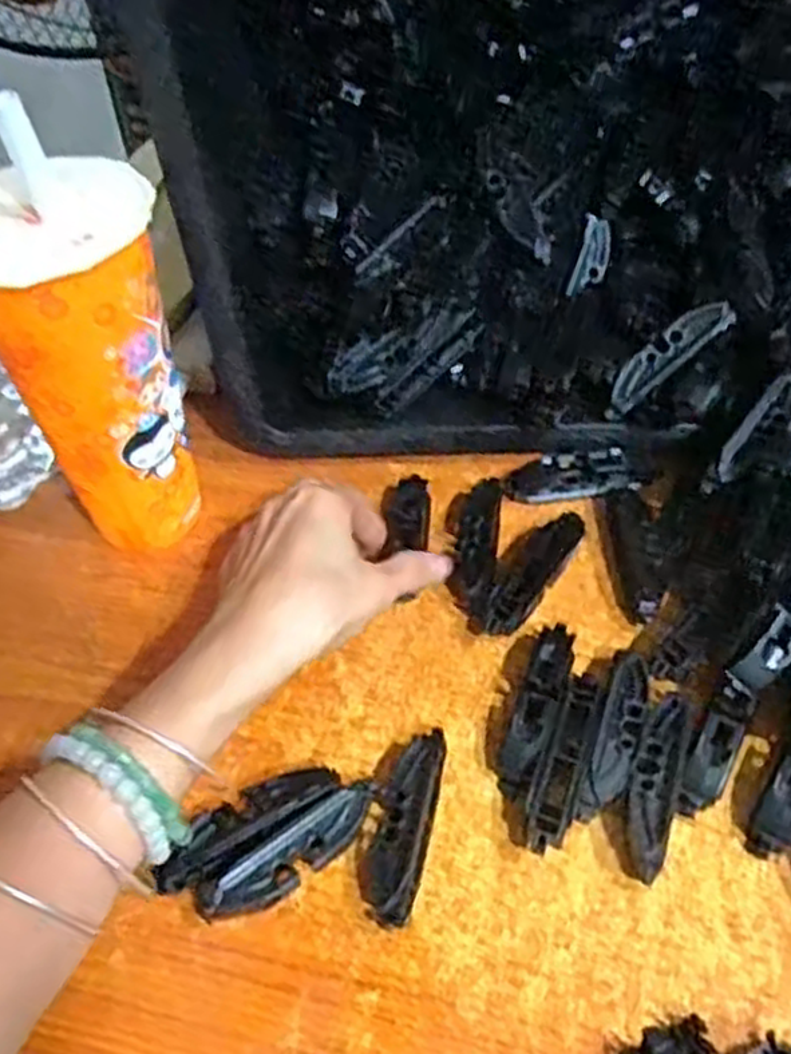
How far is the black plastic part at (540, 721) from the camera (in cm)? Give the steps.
Edge pixels: (562, 624), (512, 798)
Real size ≈ 7.8 cm
Size in pixels = √((562 − 512)² + (798 − 624)²) = 181 px
Focal length ≈ 940 px
Distance = focal length × real size ÷ size in pixels = 940 × 7.8 ÷ 181 = 40.5 cm
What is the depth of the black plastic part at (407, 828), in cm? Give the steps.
Edge pixels: (431, 730), (387, 927)
Real size ≈ 8.1 cm
Size in pixels = √((431 − 387)² + (927 − 730)²) = 202 px
Distance = focal length × real size ÷ size in pixels = 940 × 8.1 ÷ 202 = 37.7 cm
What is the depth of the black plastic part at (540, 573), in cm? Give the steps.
Edge pixels: (573, 512), (484, 632)
Real size ≈ 7.2 cm
Size in pixels = √((573 − 484)² + (632 − 512)²) = 149 px
Distance = focal length × real size ÷ size in pixels = 940 × 7.2 ÷ 149 = 45.4 cm
